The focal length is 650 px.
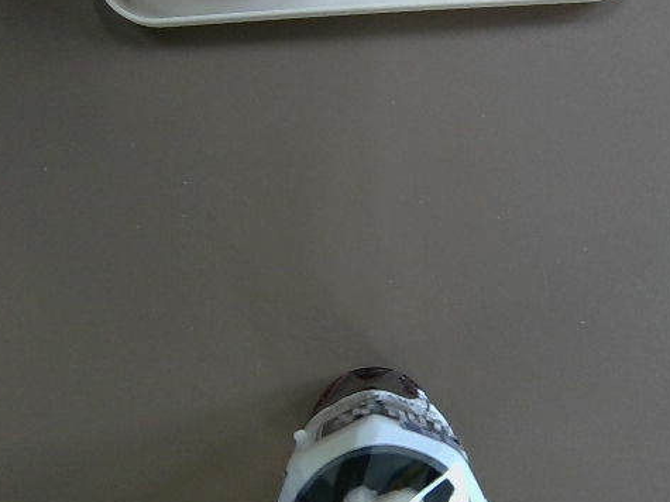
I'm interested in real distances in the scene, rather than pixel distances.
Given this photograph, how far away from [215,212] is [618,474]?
25.1 centimetres

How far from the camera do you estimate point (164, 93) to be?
1.190 ft

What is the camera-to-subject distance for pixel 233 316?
350 mm

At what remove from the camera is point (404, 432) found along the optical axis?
17.5 centimetres

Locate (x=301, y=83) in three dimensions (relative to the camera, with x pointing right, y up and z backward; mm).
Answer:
(-19, 93, -359)

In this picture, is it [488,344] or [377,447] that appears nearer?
[377,447]

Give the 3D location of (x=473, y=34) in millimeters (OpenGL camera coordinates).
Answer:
(77, 121, -356)

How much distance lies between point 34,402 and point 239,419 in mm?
108

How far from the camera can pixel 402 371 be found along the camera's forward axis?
34.2cm

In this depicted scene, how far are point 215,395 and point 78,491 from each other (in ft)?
0.278

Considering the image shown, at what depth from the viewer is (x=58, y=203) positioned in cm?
36.1

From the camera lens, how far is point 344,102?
1.170 feet

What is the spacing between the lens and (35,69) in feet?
1.208

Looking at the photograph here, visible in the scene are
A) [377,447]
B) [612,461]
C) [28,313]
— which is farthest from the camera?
[28,313]

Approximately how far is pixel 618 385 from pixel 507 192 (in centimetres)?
11.6

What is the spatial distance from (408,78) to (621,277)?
0.157m

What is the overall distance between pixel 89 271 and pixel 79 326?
0.096 ft

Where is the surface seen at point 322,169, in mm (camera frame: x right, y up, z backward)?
(-7, 44, -354)

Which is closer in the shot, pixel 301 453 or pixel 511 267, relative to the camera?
pixel 301 453

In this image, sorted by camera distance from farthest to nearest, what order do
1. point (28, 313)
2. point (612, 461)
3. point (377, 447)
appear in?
point (28, 313), point (612, 461), point (377, 447)

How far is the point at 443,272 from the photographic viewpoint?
34.5 cm

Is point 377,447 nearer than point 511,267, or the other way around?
point 377,447

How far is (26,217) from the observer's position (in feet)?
1.184
